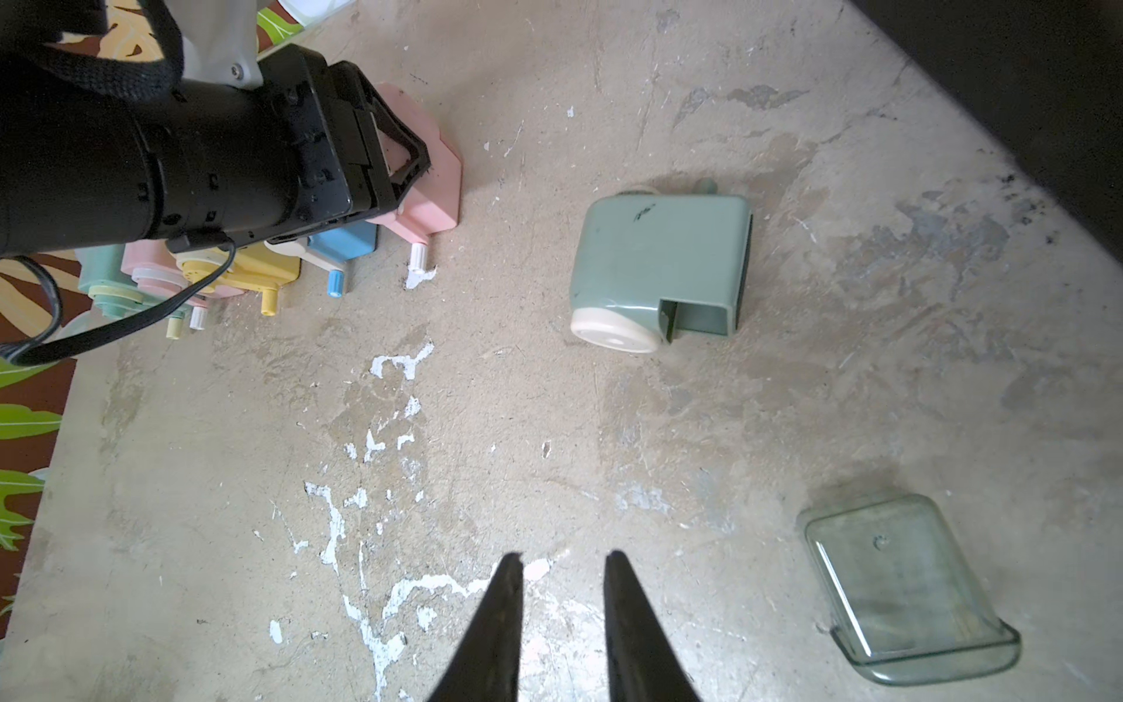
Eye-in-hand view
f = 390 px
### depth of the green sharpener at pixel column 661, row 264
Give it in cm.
17.9cm

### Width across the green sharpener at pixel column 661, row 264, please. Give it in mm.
79mm

